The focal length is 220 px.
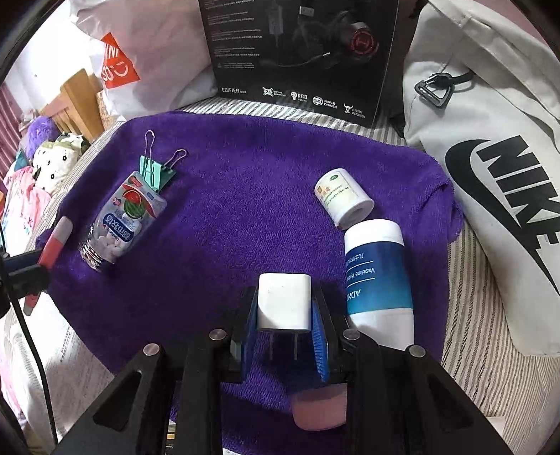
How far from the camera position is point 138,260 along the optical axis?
144mm

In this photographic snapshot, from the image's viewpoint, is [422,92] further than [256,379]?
Yes

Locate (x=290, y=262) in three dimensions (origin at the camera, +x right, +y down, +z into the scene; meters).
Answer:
(0.007, 0.022, 0.137)

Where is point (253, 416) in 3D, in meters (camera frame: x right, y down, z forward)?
(-0.016, 0.106, 0.089)

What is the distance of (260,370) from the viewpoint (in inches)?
4.12

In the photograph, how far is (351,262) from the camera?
108 millimetres

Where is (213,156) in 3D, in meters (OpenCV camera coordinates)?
(-0.062, -0.066, 0.191)

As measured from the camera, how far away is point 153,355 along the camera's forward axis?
0.06 m

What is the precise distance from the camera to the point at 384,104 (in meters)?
0.21

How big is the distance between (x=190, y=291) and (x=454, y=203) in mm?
218

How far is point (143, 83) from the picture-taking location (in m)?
0.19

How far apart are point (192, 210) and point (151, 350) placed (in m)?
0.12

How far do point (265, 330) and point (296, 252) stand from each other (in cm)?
5.6

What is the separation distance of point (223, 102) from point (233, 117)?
123 mm

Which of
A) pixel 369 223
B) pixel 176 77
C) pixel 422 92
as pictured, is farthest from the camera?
pixel 176 77

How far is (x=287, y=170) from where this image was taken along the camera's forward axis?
6.84 inches

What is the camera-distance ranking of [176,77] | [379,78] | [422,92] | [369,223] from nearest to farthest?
[369,223], [422,92], [379,78], [176,77]

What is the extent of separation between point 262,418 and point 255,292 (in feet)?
0.25

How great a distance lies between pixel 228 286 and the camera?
132 millimetres

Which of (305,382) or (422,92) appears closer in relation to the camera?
(305,382)

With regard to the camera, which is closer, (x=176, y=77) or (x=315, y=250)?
(x=315, y=250)

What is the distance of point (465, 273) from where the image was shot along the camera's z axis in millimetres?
127

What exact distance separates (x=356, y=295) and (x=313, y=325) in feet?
0.08
